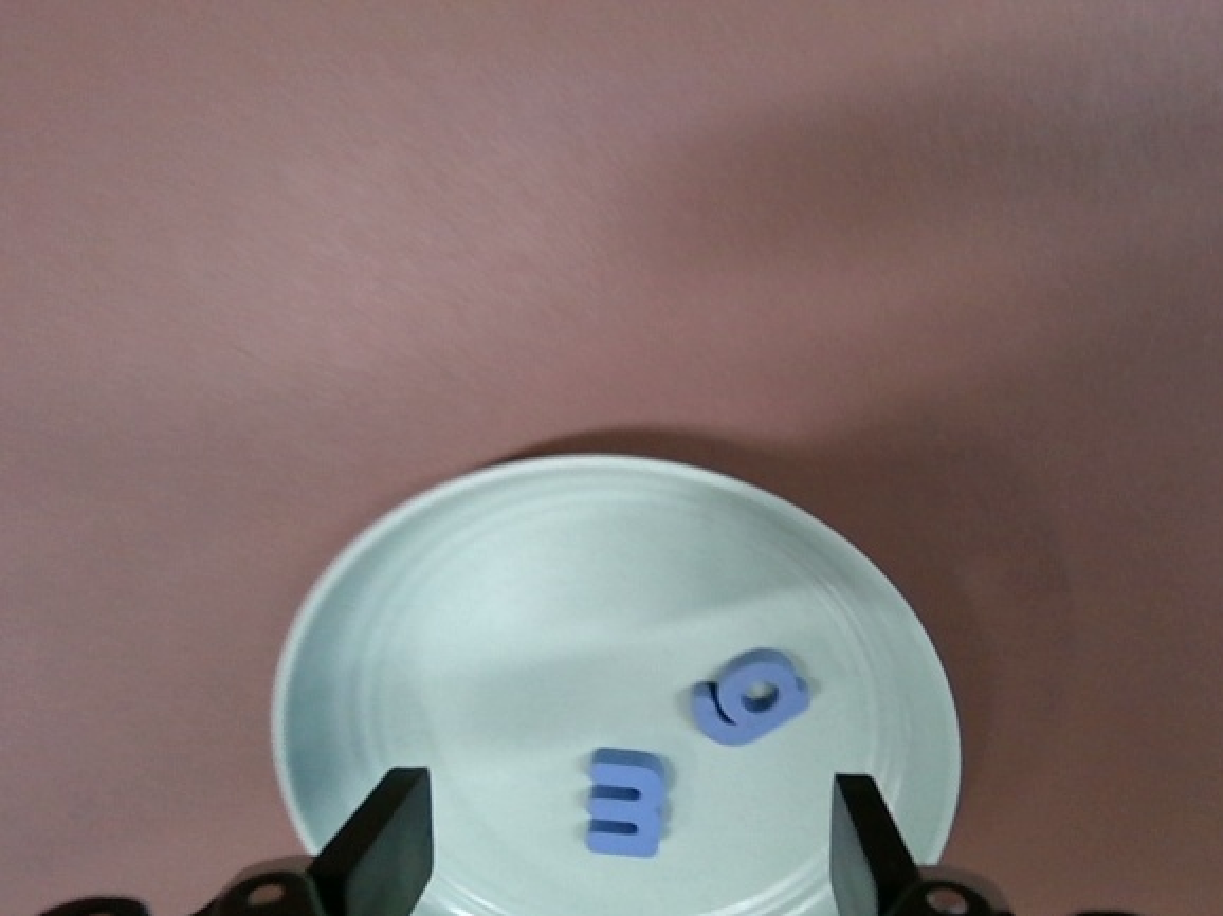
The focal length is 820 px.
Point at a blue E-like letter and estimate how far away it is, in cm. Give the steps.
Pixel: (627, 804)
Edge pixels: (588, 801), (662, 806)
Apparent size = √((662 - 588)² + (806 - 801)²) = 74 px
Real size ≈ 2.4 cm
Depth = focal length · real size / apparent size = 820 · 2.4 / 74 = 26.6 cm
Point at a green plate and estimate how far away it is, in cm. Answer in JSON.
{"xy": [466, 614], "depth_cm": 24.9}
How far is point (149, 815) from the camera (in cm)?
28.4
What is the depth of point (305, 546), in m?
0.247
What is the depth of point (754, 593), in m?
0.242
